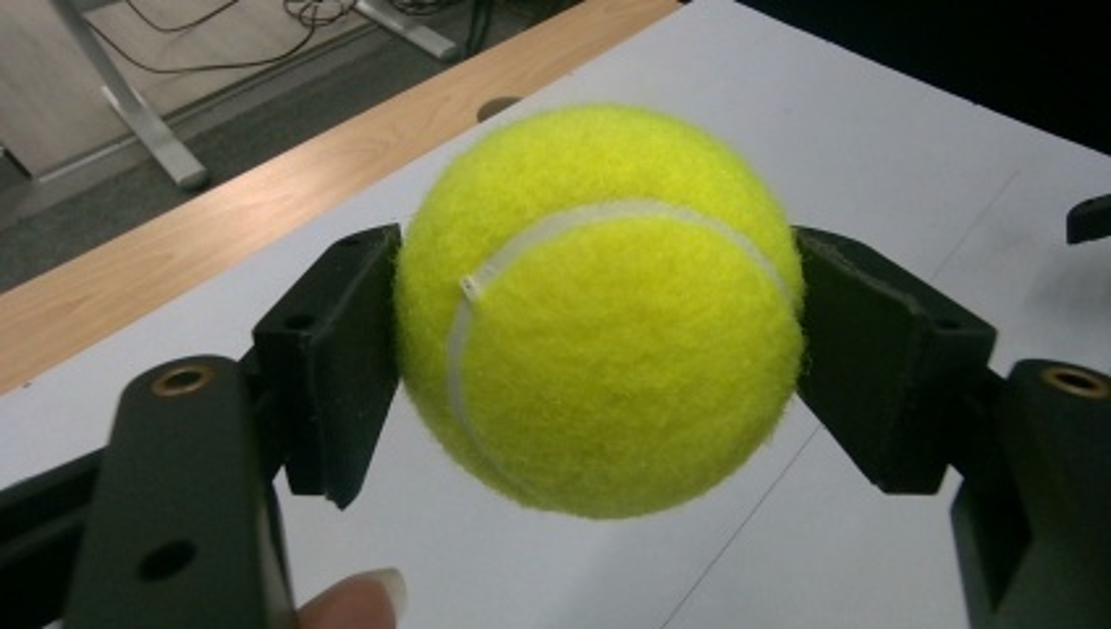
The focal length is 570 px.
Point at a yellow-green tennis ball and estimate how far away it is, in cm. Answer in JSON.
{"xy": [601, 307], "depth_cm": 7.9}
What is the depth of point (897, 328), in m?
0.08
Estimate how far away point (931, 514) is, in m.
0.25
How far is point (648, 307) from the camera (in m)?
0.08
